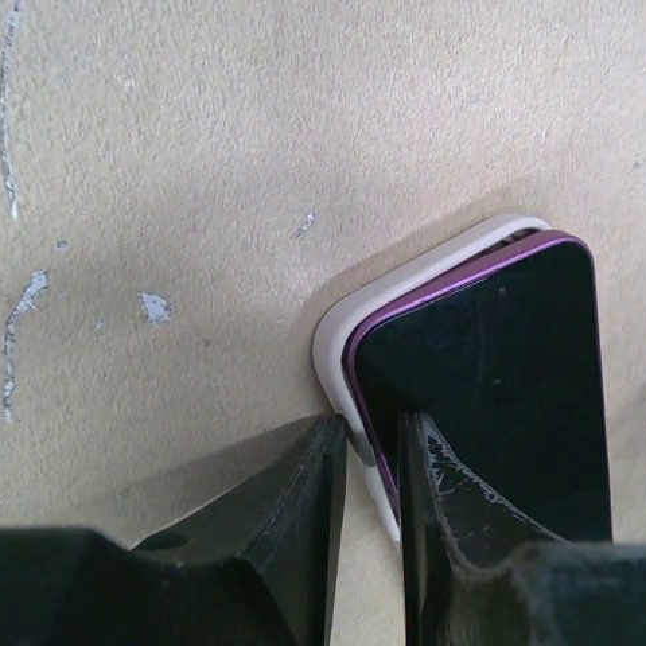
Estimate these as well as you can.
Q1. State whether the phone seen at (477,353) appears left or right of the gripper.
A1. Right

Q2. what depth is the phone seen at (477,353) at
A2. 14.6 cm

